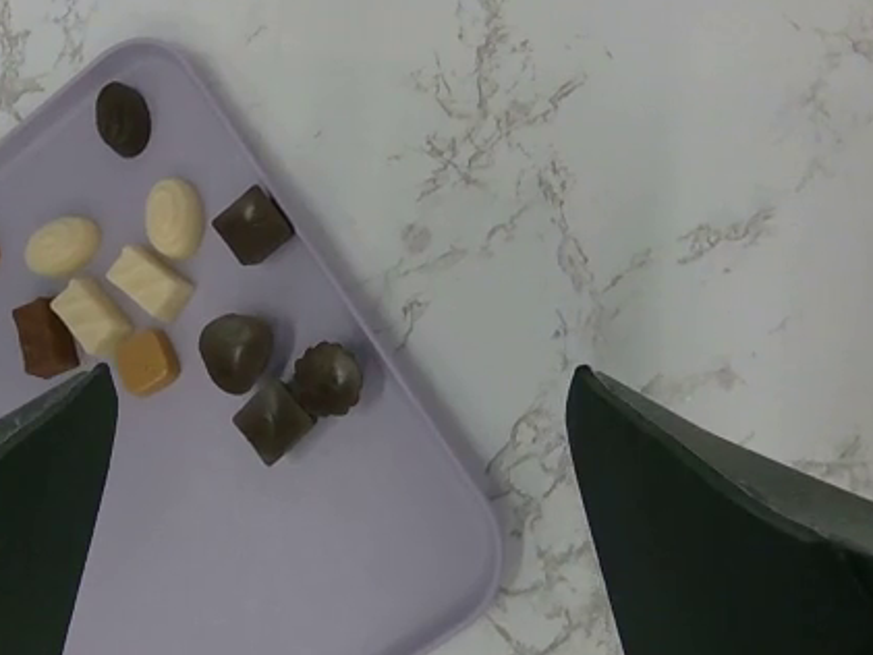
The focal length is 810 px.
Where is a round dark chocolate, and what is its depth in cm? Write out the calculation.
Location: (123, 108)
Edges: (123, 83), (123, 156)
Apparent size = 156 - 83 = 73 px
Real size ≈ 3.5 cm
Depth = focal length · real size / apparent size = 810 · 3.5 / 73 = 38.8 cm
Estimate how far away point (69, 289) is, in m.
0.377
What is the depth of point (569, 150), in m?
0.338
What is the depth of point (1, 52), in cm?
43.0
